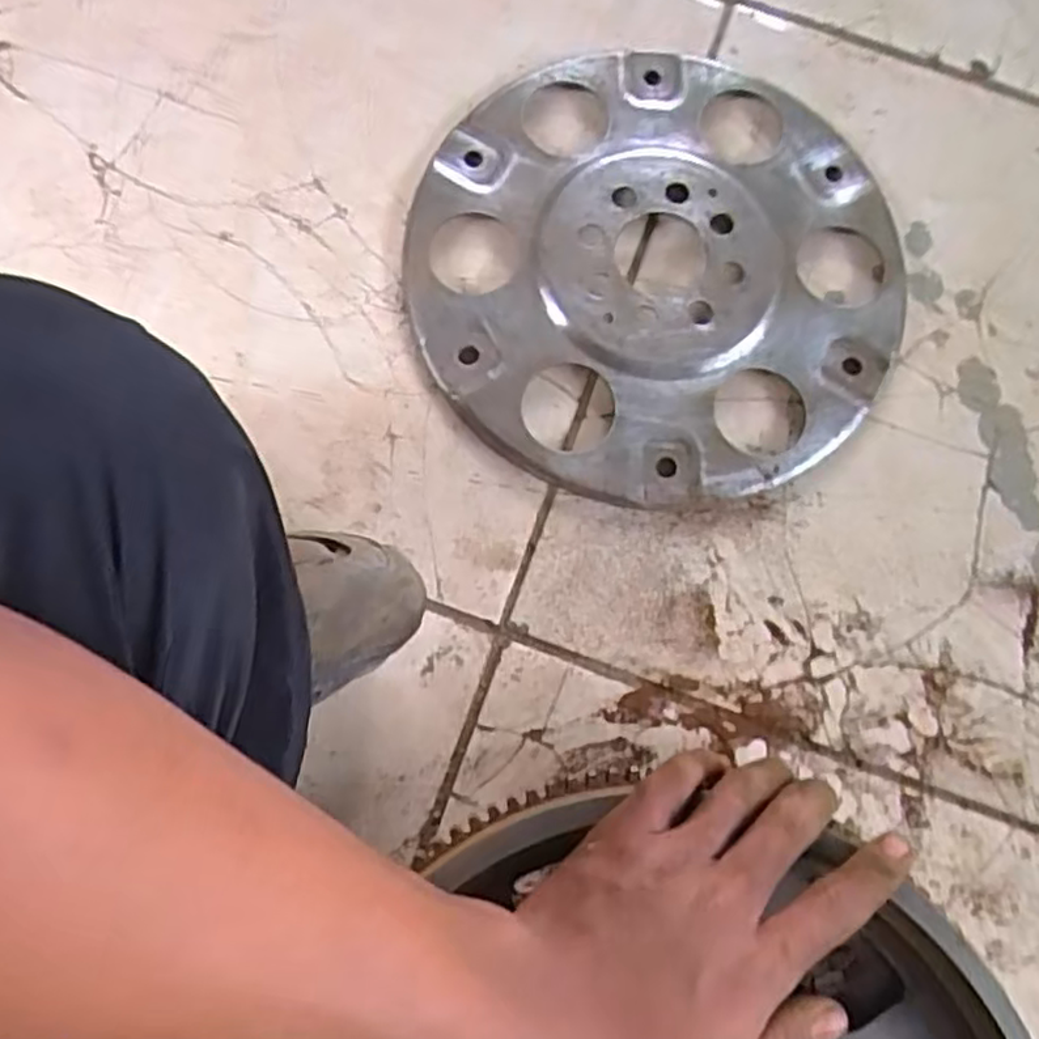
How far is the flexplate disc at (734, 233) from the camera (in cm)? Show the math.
Edges: (403, 277), (905, 277)
True size ≈ 26.5 cm
Size in the image = 905 - 403 = 502 px
Focal length ≈ 850 px
Depth = focal length · true size / size in the image = 850 · 26.5 / 502 = 44.9 cm
